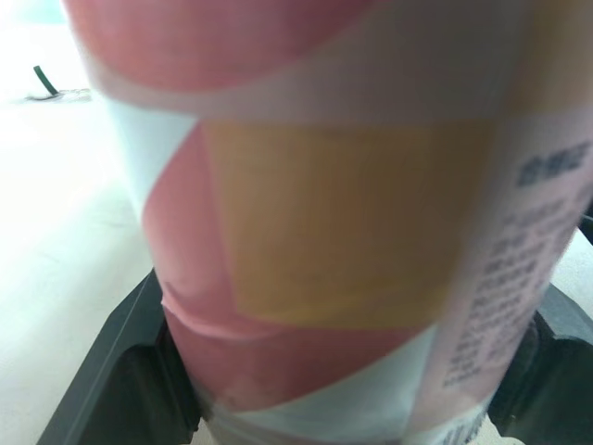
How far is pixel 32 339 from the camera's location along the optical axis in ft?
0.38

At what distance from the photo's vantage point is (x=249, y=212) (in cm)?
4.9

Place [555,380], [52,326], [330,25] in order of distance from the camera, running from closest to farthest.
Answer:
[330,25]
[555,380]
[52,326]

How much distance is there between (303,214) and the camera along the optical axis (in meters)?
0.05

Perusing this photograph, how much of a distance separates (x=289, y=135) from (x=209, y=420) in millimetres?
57

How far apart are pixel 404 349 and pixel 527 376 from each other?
24 millimetres

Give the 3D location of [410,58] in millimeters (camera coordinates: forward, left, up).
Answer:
(39, -12, 18)

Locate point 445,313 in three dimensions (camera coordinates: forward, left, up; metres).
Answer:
(0.055, -0.022, -0.014)

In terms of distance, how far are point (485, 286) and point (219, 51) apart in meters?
0.05

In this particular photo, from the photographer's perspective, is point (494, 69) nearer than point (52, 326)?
Yes

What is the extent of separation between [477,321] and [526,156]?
0.088 ft

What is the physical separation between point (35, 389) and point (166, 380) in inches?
2.53

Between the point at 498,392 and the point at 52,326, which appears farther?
the point at 52,326

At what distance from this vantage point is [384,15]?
3.8 centimetres

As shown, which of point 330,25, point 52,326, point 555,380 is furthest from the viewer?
point 52,326

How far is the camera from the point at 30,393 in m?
0.10

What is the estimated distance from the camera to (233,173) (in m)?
0.05

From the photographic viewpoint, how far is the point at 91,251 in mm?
154

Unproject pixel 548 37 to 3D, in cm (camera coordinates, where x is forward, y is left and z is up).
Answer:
(3.9, -2.7, 2.0)

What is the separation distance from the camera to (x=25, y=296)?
13.2 cm

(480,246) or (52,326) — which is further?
(52,326)

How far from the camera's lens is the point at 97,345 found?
0.06m

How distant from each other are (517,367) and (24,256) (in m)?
0.18
